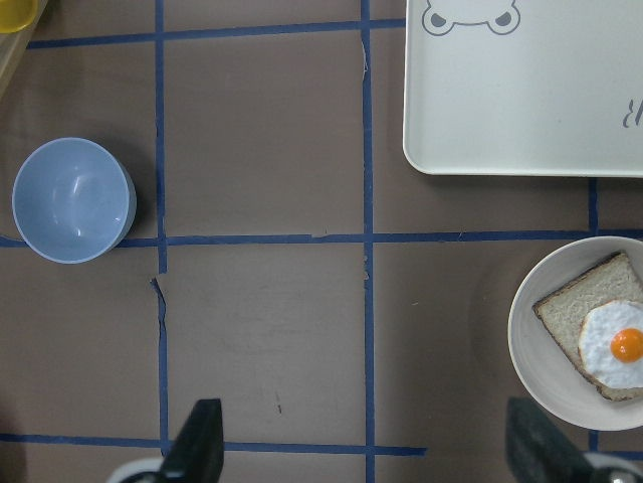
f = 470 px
**Question:** How far left or right should I steer the arm to line up with the bread?
**Answer:** right by 28.4 centimeters

**Question:** Based on this wrist cam shot, is the plate at 550,377 left of where the TCP is now? Yes or no?
**Answer:** no

